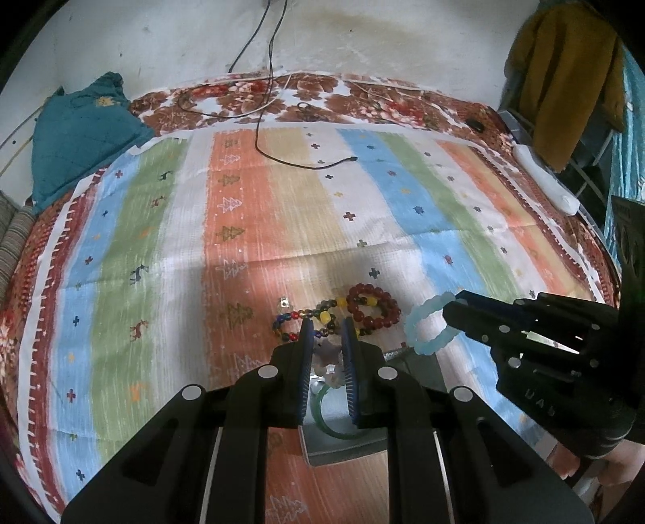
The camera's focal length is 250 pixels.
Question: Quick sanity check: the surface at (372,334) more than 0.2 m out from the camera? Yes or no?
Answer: yes

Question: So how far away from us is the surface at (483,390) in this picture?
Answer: The surface at (483,390) is at a depth of 0.250 m.

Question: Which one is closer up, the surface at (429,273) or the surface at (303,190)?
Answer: For the surface at (429,273) versus the surface at (303,190), closer to the camera is the surface at (429,273).

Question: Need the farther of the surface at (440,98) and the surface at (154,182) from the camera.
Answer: Between the surface at (440,98) and the surface at (154,182), the one lying at greater depth is the surface at (440,98).

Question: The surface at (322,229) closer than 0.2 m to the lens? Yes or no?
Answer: no

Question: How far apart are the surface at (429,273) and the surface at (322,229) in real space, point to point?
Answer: The vector from the surface at (429,273) to the surface at (322,229) has a length of 0.177 m.

